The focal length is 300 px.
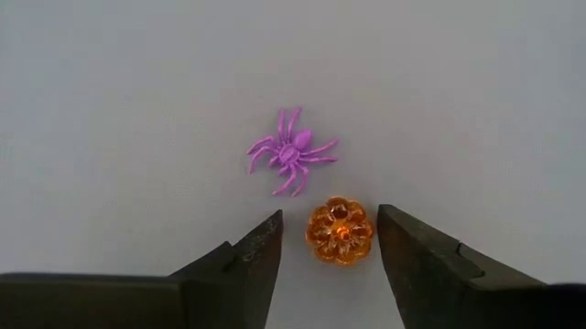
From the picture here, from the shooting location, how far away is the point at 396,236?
88 mm

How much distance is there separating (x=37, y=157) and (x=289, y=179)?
0.289 feet

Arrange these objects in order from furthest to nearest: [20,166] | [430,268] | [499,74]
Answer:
[499,74] > [20,166] > [430,268]

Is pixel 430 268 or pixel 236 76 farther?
pixel 236 76

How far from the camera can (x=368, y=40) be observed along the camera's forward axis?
0.117 m

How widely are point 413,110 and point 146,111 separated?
100mm

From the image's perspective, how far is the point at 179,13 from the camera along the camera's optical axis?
0.368 feet

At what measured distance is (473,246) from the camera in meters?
0.112

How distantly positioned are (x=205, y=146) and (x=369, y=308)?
8.3cm

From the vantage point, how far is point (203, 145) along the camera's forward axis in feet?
0.352

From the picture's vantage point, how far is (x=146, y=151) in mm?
105

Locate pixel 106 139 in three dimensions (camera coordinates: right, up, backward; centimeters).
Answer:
(-6.7, 1.0, -10.4)

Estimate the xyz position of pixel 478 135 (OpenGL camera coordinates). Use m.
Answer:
(0.073, 0.013, -0.117)

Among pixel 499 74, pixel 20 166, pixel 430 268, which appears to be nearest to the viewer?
pixel 430 268

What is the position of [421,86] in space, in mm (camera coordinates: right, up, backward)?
(50, 32, -117)

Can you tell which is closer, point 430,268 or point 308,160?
point 430,268

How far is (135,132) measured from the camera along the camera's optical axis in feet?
0.346

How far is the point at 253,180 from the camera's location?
107 millimetres

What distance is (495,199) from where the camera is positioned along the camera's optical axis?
115 mm

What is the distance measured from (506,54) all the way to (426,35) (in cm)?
3.6

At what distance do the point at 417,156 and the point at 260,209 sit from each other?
0.206 ft

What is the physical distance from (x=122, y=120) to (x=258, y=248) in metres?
0.074
